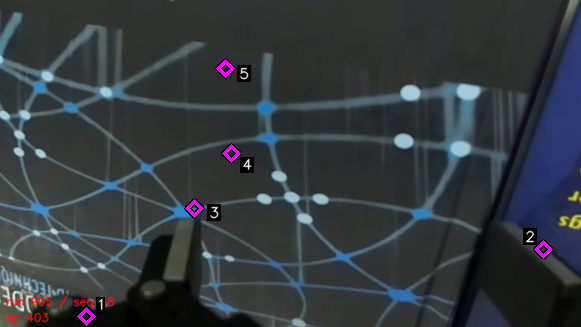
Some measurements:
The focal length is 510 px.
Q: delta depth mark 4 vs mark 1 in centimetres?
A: about 7.4 centimetres
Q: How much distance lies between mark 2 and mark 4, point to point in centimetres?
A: about 9.6 centimetres
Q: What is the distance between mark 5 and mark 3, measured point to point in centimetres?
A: about 5.4 centimetres
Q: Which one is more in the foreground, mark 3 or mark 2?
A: mark 2
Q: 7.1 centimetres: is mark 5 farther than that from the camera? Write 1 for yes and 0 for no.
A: 1
